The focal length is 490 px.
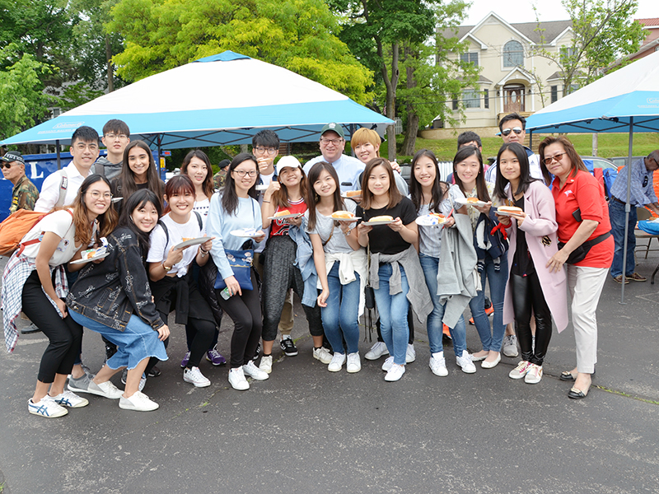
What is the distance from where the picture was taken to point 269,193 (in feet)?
14.8

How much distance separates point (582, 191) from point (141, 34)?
22767 millimetres

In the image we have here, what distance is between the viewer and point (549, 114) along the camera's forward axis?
8.43m

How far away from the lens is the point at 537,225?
12.6 feet

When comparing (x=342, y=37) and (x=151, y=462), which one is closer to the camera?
(x=151, y=462)

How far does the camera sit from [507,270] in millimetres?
4328

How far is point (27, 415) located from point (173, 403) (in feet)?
3.63

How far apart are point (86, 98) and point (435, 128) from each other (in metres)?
28.1

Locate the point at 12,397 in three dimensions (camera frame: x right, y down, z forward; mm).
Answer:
(-2674, 1269, 4180)

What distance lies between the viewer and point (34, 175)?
12.1m

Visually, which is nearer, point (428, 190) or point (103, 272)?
point (103, 272)

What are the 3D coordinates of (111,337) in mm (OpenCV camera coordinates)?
(-1658, 693, 3768)

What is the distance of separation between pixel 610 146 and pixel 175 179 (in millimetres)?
35934

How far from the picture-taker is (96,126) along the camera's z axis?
23.3ft

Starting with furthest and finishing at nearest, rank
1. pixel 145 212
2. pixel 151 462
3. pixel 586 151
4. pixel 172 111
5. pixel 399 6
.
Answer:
pixel 586 151, pixel 399 6, pixel 172 111, pixel 145 212, pixel 151 462

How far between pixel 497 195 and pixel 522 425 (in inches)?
72.9

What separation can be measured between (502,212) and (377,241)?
1063 millimetres

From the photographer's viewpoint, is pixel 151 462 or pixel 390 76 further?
pixel 390 76

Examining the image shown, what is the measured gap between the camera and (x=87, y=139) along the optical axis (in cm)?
466

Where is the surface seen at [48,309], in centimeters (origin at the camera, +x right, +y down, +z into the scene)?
(-210, 46, 370)

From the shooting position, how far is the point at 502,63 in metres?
45.7

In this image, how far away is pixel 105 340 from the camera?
14.0 ft

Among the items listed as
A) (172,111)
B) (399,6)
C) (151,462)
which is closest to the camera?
(151,462)
